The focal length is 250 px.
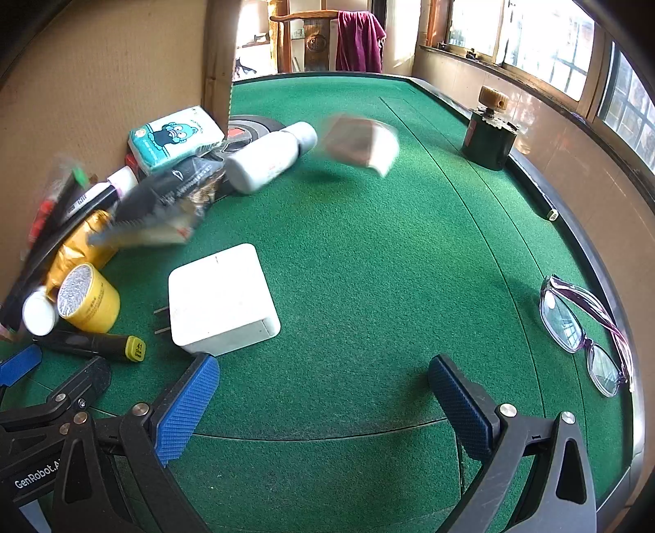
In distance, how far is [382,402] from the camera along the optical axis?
10.4 cm

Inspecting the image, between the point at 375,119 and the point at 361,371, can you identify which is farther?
the point at 375,119

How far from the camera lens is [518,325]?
0.400 ft

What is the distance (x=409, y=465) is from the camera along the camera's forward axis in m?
0.087

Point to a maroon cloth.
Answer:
(360,41)

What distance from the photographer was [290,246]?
15.4 centimetres

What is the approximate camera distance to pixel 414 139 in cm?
24.2

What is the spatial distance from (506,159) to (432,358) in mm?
287

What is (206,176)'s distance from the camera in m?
0.157

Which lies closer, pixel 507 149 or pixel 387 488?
pixel 387 488

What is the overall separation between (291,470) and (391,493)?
0.046 metres

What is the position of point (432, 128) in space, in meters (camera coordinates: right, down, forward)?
(0.146, -0.208, 0.268)

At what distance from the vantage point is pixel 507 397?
0.327 ft

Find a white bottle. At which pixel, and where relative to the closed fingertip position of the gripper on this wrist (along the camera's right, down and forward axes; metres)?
(266, 160), offset (-0.041, -0.124, 0.031)

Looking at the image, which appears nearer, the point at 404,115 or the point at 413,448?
the point at 413,448

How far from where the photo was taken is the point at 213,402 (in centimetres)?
10.3

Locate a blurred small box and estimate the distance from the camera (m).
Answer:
(360,142), 0.162 m

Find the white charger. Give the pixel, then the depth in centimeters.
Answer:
[221, 299], 10.9 centimeters

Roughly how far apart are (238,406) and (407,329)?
9.2 cm

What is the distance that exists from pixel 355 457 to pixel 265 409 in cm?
4.6

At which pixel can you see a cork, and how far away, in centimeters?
[494,99], 15.9 centimeters

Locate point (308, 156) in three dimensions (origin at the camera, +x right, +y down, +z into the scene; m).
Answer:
(-0.014, -0.118, 0.213)
